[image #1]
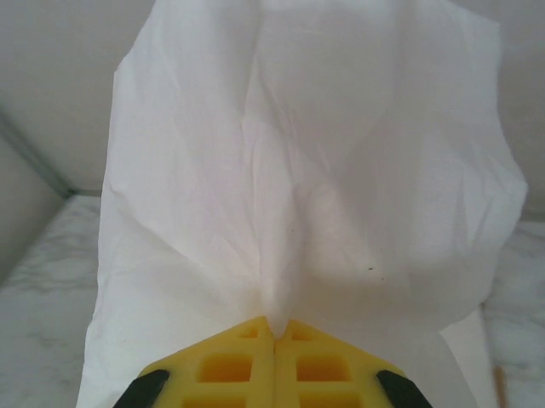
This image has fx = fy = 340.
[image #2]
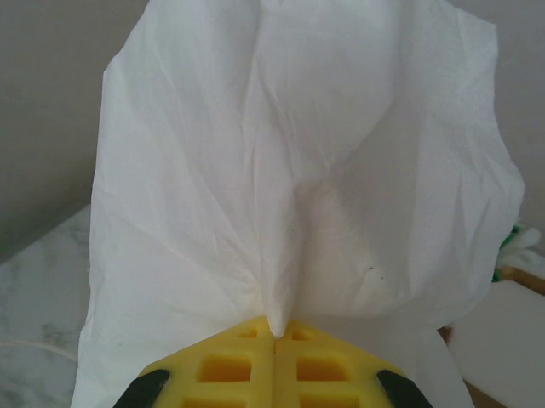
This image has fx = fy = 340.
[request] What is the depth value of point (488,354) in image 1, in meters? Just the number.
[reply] 0.400
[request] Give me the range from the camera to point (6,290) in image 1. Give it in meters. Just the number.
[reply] 0.678
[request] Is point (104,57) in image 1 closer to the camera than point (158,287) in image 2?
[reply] no
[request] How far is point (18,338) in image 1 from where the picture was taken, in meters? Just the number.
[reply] 0.597
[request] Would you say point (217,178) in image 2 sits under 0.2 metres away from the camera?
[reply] yes
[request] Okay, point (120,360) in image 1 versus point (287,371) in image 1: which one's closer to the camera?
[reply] point (287,371) in image 1
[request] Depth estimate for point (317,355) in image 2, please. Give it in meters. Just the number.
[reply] 0.070
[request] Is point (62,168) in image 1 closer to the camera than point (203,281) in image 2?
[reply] no
